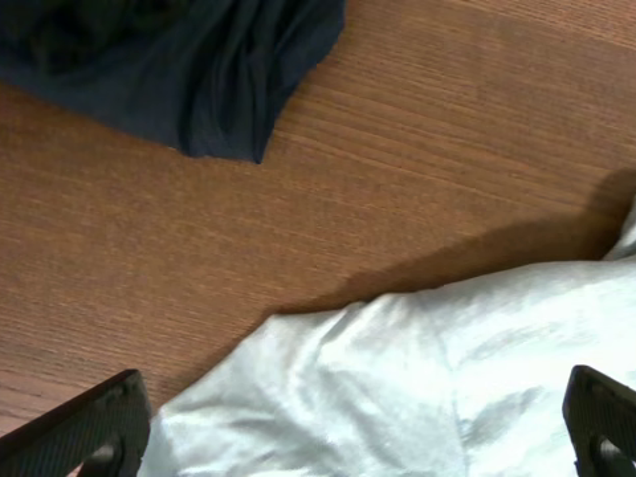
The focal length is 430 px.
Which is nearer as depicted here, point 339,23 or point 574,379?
point 574,379

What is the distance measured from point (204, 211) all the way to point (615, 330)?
0.23 metres

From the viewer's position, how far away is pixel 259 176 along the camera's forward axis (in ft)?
0.76

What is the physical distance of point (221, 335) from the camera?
0.22 m

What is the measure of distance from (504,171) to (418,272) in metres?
0.07

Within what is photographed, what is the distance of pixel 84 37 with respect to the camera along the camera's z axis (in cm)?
19.1

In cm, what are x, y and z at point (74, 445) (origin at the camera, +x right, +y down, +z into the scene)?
(-4.0, 3.5, 7.6)

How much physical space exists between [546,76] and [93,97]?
0.23 meters

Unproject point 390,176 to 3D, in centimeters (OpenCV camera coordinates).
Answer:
(3.9, -3.3, 22.8)

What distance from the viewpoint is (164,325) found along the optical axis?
0.22 metres

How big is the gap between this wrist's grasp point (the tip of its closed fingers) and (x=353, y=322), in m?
0.12

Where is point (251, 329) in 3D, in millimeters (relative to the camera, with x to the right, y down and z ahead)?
(-33, 46, 222)

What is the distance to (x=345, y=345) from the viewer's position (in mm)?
214

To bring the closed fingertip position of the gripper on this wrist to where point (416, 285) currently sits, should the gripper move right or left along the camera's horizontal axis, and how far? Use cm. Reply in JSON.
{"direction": "right", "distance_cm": 4.4}

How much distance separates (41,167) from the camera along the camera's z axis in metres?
0.23

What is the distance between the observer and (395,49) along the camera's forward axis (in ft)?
0.77

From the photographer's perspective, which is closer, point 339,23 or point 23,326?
point 339,23

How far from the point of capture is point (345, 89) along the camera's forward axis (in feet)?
0.77

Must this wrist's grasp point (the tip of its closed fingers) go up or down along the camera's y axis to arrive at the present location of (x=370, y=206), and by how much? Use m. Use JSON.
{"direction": "up", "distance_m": 0.051}

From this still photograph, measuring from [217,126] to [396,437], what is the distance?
0.17m

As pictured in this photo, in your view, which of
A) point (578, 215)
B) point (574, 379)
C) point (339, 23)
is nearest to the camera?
point (574, 379)

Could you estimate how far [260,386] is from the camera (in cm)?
21.4

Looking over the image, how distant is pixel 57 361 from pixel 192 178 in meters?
0.11

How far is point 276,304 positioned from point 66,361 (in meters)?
0.10

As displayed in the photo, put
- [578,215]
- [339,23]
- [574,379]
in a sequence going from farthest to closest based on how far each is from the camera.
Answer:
[578,215], [339,23], [574,379]

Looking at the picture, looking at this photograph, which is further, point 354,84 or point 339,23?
point 354,84

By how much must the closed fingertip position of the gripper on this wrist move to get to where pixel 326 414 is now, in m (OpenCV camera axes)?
(-0.004, 0.053, 0.117)
